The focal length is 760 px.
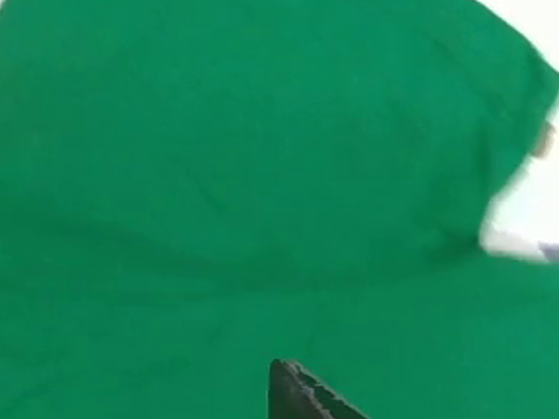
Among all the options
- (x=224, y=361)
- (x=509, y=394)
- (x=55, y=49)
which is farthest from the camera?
(x=509, y=394)

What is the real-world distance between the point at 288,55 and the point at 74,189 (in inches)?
3.22

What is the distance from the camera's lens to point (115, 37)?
237 mm

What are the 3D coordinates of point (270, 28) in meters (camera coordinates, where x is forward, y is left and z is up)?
(0.249, 0.004, 0.058)

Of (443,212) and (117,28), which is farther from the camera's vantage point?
(443,212)

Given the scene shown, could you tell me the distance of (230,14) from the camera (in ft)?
0.805

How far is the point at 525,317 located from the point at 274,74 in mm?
127

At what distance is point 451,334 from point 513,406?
3.9 cm

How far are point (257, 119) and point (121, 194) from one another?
0.167 ft

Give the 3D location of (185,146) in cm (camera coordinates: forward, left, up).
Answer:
(24.6, 3.1, 2.0)

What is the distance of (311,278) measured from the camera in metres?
0.262

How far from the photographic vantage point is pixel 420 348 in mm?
276

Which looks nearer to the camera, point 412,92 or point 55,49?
point 55,49

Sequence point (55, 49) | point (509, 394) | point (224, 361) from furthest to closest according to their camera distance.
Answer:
1. point (509, 394)
2. point (224, 361)
3. point (55, 49)

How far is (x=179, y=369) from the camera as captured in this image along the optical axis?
0.832ft

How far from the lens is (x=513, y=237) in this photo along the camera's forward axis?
28.4cm

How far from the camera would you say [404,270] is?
27.1cm

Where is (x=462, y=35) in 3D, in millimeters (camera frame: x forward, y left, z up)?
(266, -60, 57)

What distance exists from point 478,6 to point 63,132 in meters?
0.144

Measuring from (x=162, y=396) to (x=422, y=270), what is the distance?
3.94 inches

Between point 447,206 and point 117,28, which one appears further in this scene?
point 447,206

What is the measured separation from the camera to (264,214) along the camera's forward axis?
25.5 cm

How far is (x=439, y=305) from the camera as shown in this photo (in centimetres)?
27.6
